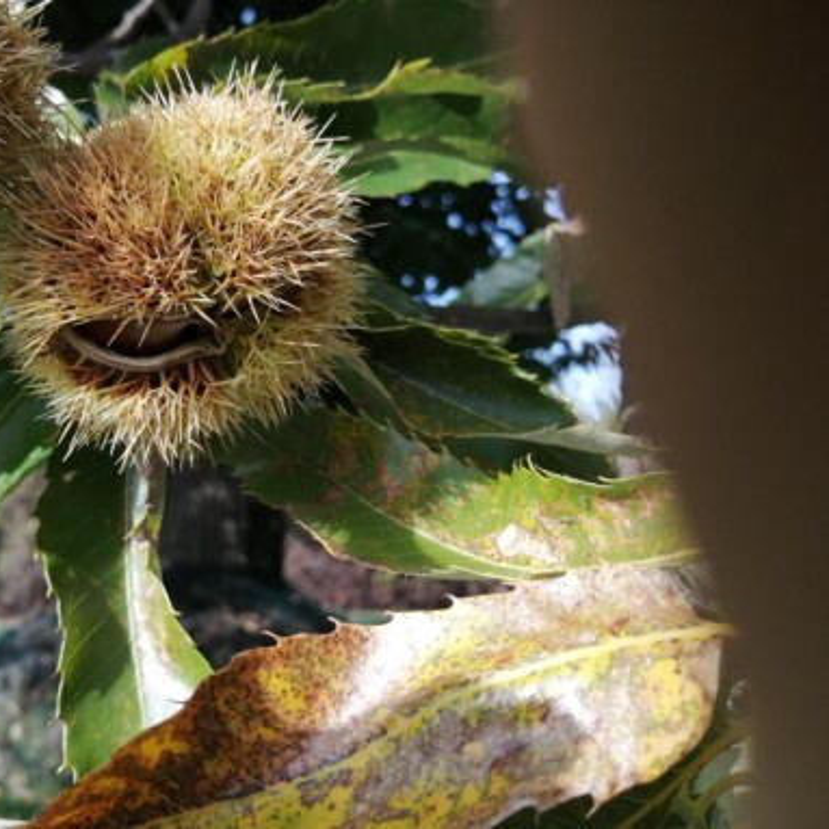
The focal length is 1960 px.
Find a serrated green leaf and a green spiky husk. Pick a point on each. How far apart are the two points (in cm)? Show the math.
Serrated green leaf: pixel (451, 505), depth ~ 37.6 cm
Green spiky husk: pixel (187, 258), depth ~ 35.5 cm
Gap across the image ~ 6.7 cm
Depth gap = 37.6 - 35.5 = 2.1 cm
Total distance = sqrt(gap across the image**2 + depth gap**2) = sqrt(6.7**2 + 2.1**2) = 7.0 cm
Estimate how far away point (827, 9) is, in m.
0.175
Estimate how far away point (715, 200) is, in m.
0.179
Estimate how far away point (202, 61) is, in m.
0.439
